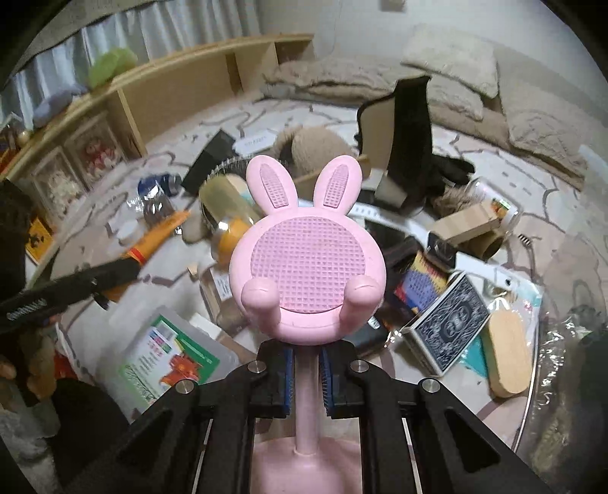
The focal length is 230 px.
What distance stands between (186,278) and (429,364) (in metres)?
0.292

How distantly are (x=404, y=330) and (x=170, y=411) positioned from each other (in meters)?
0.181

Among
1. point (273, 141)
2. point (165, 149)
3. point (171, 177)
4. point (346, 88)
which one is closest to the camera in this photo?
point (171, 177)

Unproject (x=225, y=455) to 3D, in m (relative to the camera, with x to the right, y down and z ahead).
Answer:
(-0.020, 0.048, 0.041)

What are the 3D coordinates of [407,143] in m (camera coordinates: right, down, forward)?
(0.152, -0.177, 0.295)

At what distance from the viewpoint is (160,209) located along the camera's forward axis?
1.150ft

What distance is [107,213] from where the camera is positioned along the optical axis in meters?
0.395

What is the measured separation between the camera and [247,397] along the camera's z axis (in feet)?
0.210

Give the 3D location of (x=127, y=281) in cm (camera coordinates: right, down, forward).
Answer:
(-12.9, 1.4, 13.3)

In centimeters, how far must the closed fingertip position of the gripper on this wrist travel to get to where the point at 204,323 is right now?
13.2

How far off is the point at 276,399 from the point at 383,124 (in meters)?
0.381

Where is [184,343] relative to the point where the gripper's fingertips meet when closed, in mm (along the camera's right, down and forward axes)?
(-95, 26, 27)

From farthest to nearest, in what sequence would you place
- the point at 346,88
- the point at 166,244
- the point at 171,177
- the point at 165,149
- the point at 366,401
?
the point at 346,88 → the point at 165,149 → the point at 171,177 → the point at 166,244 → the point at 366,401

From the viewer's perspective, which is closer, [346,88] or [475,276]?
[475,276]

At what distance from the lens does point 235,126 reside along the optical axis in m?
0.610

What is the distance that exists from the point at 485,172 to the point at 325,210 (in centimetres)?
49.2

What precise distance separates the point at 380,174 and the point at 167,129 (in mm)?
861

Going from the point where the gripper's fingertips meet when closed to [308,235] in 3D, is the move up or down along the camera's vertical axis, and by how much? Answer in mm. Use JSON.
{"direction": "up", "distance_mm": 48}

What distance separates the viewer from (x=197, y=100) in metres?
0.778

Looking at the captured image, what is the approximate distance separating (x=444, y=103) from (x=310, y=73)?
0.486 meters

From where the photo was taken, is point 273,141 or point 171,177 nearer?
point 171,177

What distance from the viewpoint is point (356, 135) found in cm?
46.8

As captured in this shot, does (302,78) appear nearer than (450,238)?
No

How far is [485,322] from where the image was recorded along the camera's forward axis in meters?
0.177

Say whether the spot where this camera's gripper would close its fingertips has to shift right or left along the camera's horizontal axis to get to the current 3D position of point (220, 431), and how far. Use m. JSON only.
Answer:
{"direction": "left", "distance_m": 0.025}

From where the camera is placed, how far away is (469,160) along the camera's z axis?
0.406m

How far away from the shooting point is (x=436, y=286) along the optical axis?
0.711 ft
